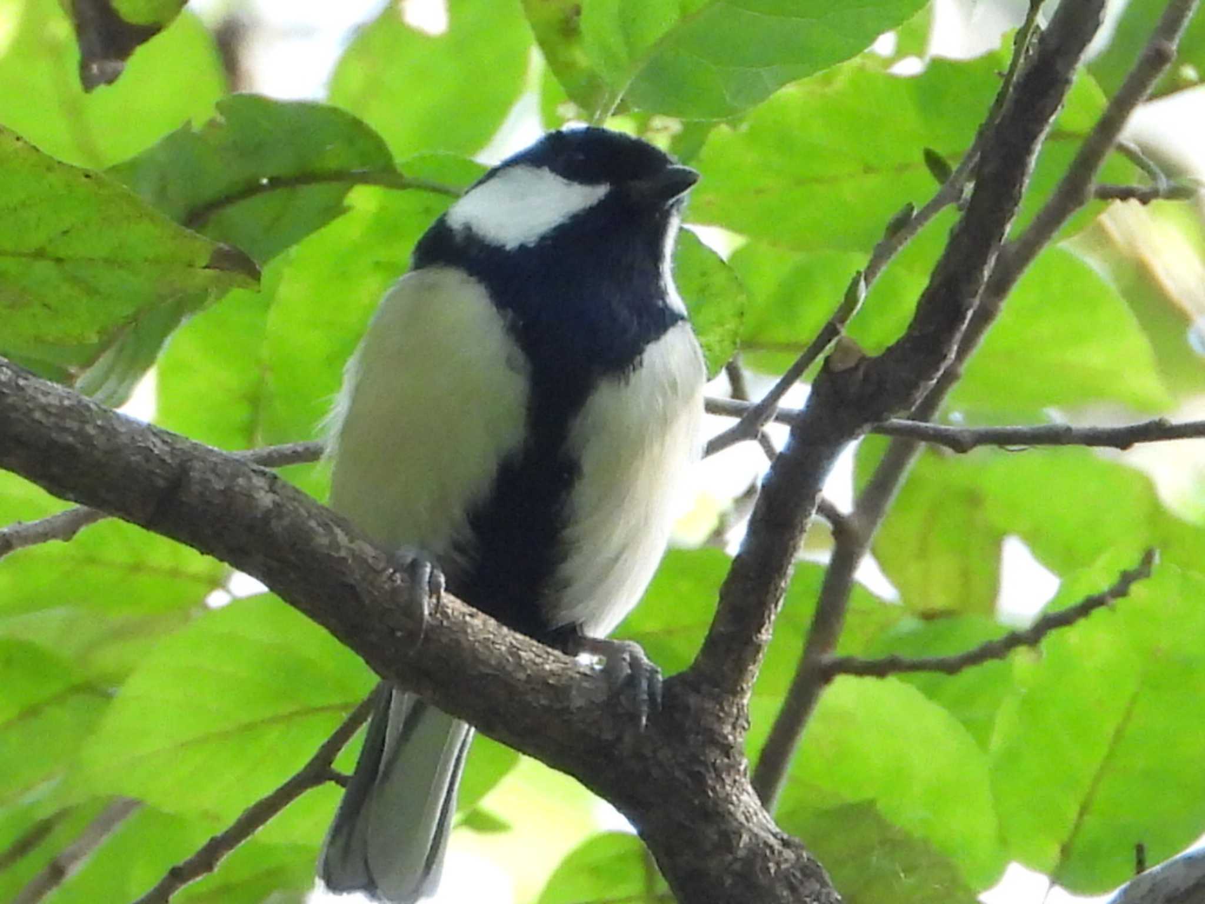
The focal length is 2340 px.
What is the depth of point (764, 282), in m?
0.41
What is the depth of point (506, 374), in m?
0.38
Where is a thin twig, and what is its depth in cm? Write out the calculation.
Position in the image: (997, 644)
Opposite edges: (825, 678), (1148, 576)
Span in pixels = √((1148 − 825)² + (678 − 576)²) = 339 px
Physical span ≈ 5.2 cm
Depth = focal length × physical span ÷ span in pixels = 2340 × 5.2 ÷ 339 = 35.9 cm
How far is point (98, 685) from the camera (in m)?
0.38
